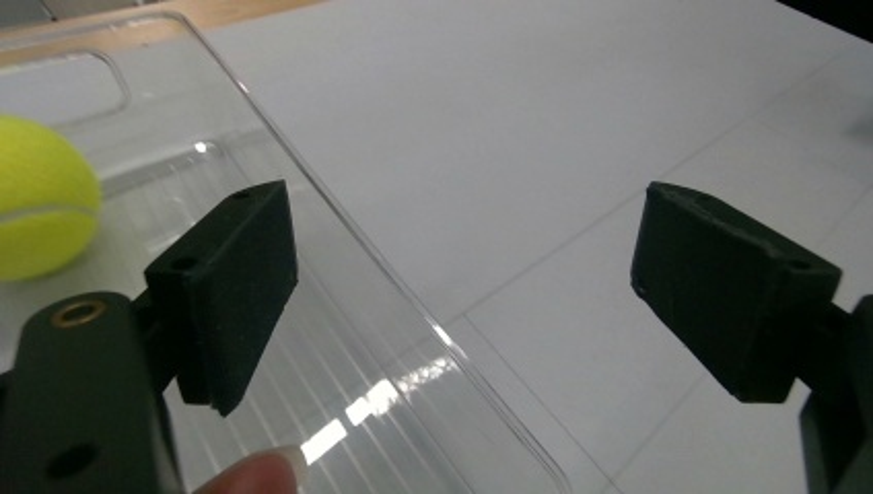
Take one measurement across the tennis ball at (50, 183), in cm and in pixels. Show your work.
Real span ~ 5.7 cm
Endpoints: (50, 130), (50, 270)
Apparent span = 270 - 130 = 140 px
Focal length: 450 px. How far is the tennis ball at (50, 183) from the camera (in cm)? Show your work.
Depth = focal length * real span / apparent span = 450 * 5.7 / 140 = 18.3 cm
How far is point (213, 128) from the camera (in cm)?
27.3
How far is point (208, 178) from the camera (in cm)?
24.8
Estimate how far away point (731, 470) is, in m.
0.186
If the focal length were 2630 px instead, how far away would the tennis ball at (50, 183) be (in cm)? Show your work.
Depth = focal length * real span / apparent span = 2630 * 5.7 / 140 = 107.1 cm
